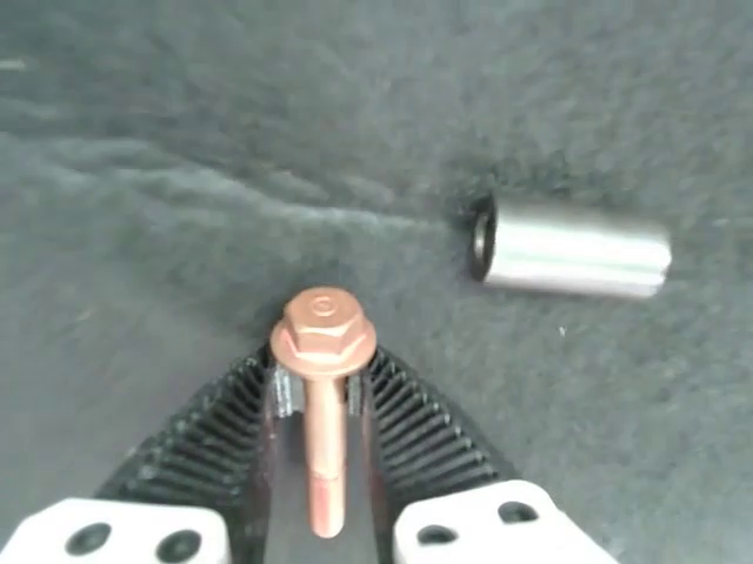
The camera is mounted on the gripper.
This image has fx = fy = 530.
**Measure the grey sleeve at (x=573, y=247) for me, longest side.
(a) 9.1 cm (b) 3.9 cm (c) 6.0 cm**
b

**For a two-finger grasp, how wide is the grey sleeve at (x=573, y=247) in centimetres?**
1.8 cm.

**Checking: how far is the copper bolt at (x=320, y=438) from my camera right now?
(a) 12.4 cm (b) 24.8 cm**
a

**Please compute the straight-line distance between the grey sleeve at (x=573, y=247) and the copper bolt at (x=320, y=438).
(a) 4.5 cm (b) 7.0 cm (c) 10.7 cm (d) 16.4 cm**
b

